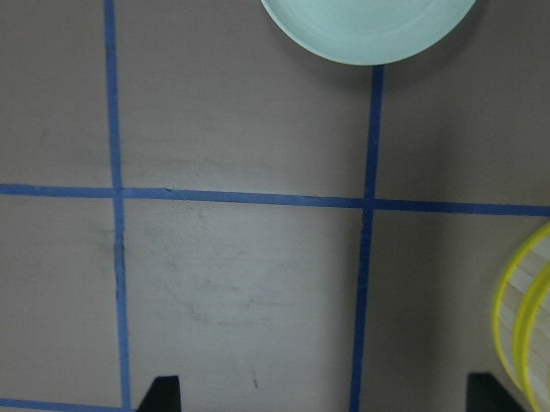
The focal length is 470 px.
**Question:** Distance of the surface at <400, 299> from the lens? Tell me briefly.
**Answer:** Roughly 45.4 cm.

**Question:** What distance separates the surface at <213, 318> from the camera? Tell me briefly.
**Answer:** Depth: 47.3 cm.

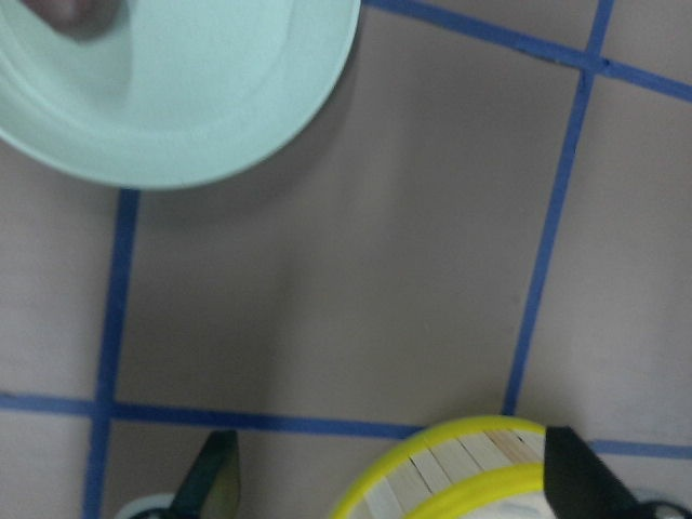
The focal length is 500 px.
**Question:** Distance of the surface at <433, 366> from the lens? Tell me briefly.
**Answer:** Roughly 30.5 cm.

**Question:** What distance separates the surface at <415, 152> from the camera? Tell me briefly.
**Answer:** Depth: 28.3 cm.

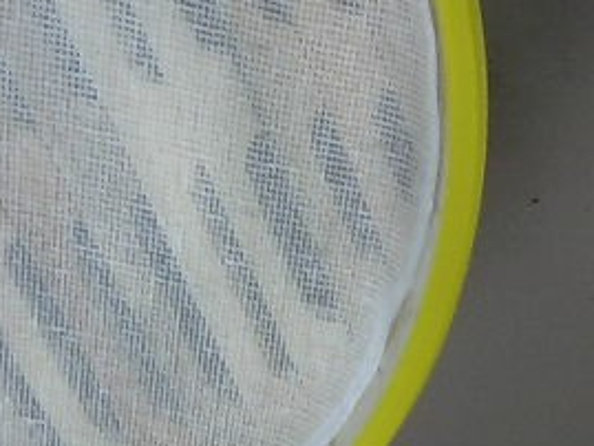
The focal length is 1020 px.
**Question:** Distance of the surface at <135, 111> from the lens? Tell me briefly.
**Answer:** Roughly 21.2 cm.

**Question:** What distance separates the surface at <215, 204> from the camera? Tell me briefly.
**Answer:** Depth: 21.6 cm.

